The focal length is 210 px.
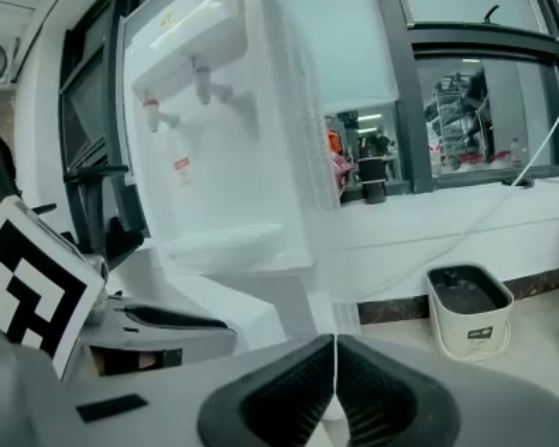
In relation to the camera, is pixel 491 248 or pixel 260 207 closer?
pixel 260 207

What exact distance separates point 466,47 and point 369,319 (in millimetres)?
1170

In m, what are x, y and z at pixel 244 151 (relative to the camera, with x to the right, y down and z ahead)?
(-0.049, -0.097, 0.289)

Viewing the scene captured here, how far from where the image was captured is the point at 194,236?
0.360 meters

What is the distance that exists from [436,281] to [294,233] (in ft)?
1.667

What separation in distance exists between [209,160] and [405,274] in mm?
572

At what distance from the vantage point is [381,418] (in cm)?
6.1

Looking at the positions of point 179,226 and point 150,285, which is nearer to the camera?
point 179,226

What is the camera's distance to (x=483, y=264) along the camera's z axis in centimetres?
43.6

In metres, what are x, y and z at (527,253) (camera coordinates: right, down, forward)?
(0.739, 0.093, 0.367)

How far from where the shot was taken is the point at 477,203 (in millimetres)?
437

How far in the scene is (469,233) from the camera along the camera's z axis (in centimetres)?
44.3

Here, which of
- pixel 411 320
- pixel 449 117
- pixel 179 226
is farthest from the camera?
pixel 449 117

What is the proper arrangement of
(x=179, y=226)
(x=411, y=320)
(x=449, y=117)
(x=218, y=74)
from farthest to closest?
1. (x=449, y=117)
2. (x=411, y=320)
3. (x=179, y=226)
4. (x=218, y=74)

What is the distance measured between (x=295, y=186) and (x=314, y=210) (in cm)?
6.4

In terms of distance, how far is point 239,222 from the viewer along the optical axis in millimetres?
322

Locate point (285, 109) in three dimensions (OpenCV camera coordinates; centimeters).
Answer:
(0.3, -13.8, 24.5)

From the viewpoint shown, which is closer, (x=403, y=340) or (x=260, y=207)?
(x=260, y=207)

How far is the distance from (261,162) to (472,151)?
122.6cm

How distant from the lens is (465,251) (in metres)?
0.455

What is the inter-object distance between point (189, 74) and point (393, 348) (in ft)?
1.331

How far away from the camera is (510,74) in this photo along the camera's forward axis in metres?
0.548

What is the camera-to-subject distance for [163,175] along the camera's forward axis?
0.366 m
